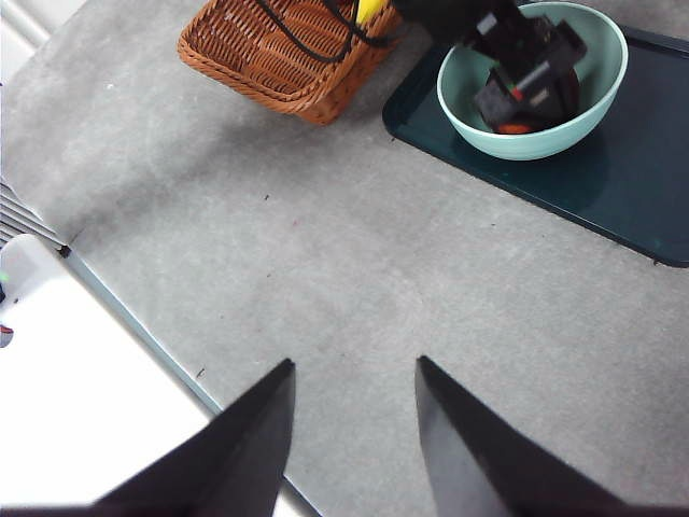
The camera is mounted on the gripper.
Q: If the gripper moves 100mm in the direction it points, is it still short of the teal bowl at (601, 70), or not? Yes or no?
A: Yes
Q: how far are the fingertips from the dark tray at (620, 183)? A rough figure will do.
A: 11in
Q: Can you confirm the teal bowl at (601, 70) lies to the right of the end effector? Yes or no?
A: Yes
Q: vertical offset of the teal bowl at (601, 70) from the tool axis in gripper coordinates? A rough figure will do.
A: Up 3in
